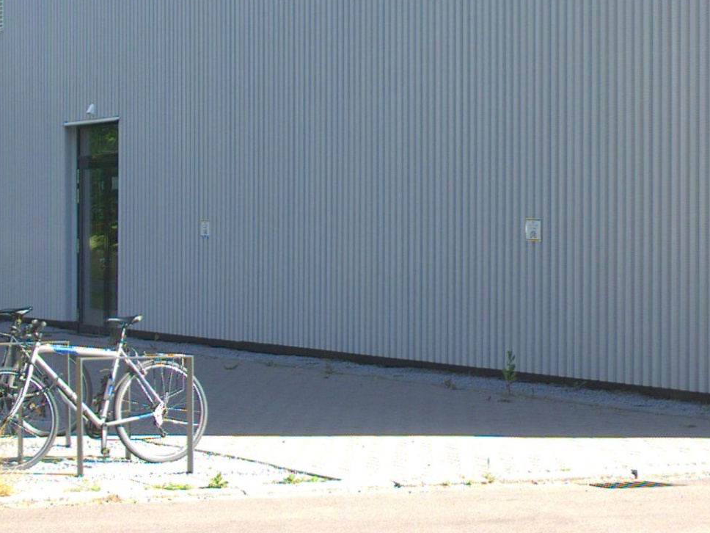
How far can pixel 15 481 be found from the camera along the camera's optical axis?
14.7 m

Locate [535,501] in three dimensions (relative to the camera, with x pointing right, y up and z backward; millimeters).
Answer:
(1056, -1366, -14708)

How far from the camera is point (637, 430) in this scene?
1939cm

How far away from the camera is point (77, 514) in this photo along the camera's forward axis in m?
13.9

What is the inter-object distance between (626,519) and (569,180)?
1008 cm

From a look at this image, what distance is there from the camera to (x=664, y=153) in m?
21.9

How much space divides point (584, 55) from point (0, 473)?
1006cm

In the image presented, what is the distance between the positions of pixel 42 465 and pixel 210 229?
15.5m

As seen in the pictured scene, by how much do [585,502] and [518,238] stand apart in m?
9.95

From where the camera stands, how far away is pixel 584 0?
23135mm

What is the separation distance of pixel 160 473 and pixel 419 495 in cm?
194

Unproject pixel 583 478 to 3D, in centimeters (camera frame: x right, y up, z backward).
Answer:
(145, -133, -1590)

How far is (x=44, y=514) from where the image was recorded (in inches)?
549

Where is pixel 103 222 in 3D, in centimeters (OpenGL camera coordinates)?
(-364, 64, -3637)

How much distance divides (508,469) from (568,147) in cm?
769

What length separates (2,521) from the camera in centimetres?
1351

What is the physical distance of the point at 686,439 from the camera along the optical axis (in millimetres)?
18555

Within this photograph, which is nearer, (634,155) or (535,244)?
(634,155)

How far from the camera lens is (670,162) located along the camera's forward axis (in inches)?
859
